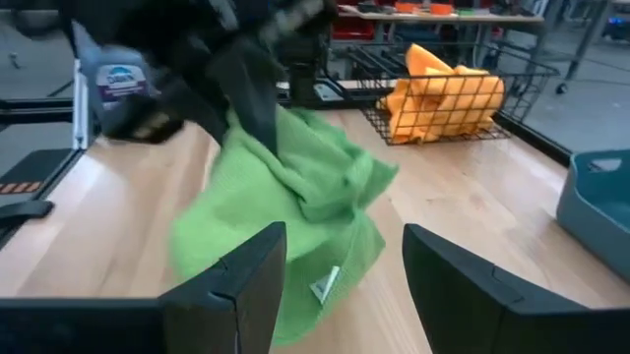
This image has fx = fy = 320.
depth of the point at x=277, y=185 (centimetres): 18.5
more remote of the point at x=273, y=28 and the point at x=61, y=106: point at x=61, y=106
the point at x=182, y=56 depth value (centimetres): 19.9
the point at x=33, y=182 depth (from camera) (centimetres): 177.6
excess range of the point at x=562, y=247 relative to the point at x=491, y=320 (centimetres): 28.3
